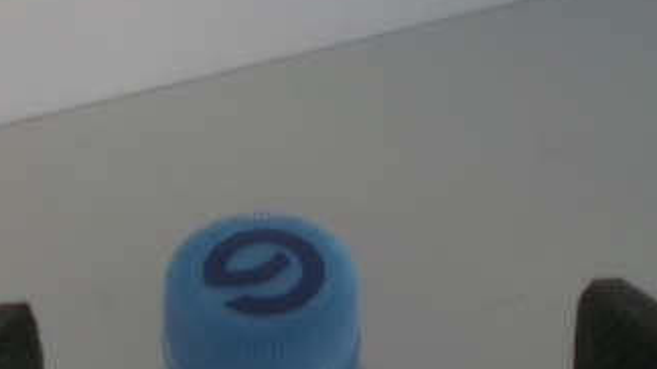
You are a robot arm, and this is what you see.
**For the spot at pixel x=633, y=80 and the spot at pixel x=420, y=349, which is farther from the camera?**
the spot at pixel x=633, y=80

